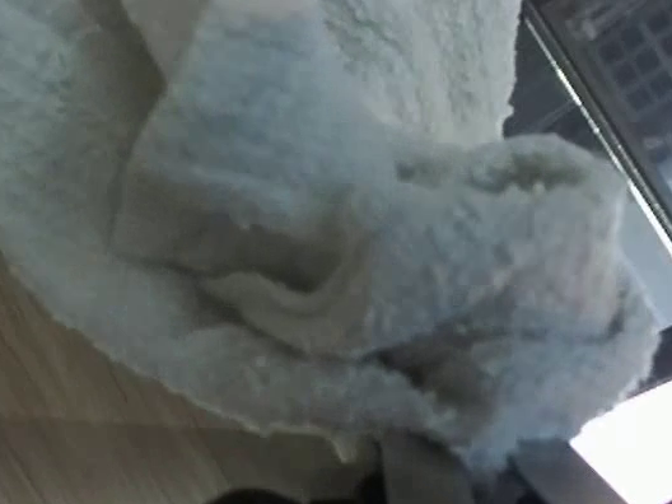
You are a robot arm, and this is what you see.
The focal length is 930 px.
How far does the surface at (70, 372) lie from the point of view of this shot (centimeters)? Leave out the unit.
303.8
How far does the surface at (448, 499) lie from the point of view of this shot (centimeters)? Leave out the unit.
11.5
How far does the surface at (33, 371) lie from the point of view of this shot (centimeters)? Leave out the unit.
293.9
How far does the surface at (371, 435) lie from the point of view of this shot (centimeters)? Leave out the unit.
12.9
